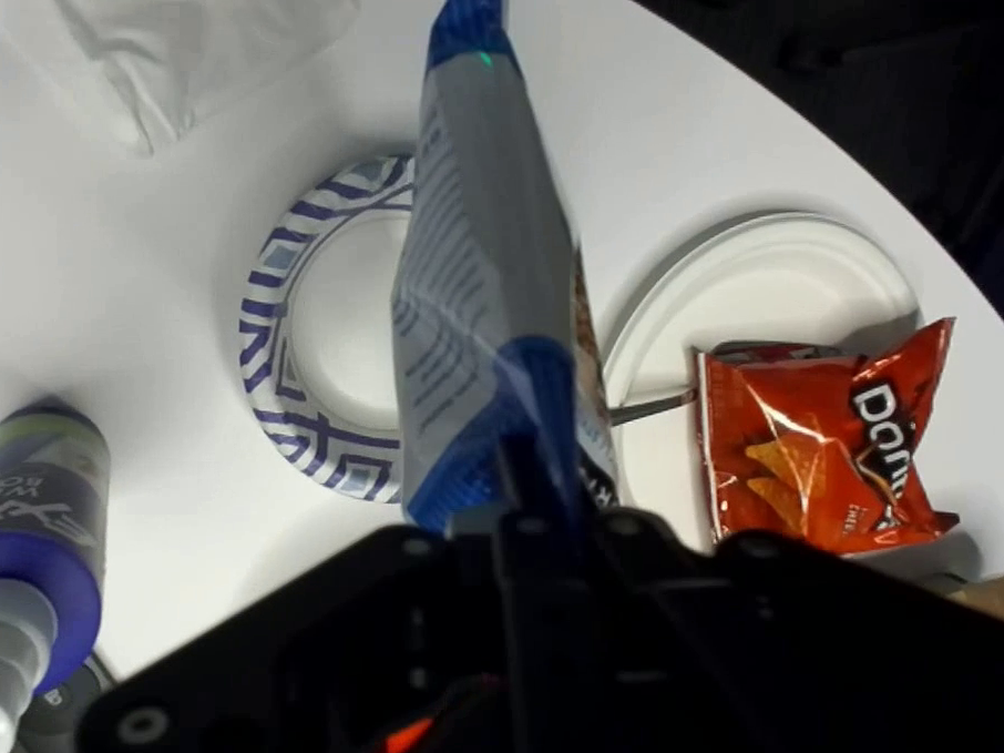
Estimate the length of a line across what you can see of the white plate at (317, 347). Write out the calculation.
Actual span: about 12.6 cm
Edge pixels: (316, 481), (329, 178)
Apparent span = sqrt((329 - 316)^2 + (481 - 178)^2) = 303 px
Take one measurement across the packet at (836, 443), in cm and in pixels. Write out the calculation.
Actual span: about 11.2 cm
Edge pixels: (705, 460), (923, 433)
Apparent span = sqrt((923 - 705)^2 + (460 - 433)^2) = 220 px
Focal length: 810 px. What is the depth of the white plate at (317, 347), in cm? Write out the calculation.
Depth = focal length * actual span / apparent span = 810 * 12.6 / 303 = 33.7 cm
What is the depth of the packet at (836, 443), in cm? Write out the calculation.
Depth = focal length * actual span / apparent span = 810 * 11.2 / 220 = 41.2 cm
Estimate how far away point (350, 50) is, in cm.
34.0
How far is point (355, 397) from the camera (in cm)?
38.1
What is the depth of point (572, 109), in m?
0.380
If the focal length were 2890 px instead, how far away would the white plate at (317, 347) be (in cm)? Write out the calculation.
Depth = focal length * actual span / apparent span = 2890 * 12.6 / 303 = 120.2 cm
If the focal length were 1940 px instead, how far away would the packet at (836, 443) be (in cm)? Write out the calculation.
Depth = focal length * actual span / apparent span = 1940 * 11.2 / 220 = 98.8 cm
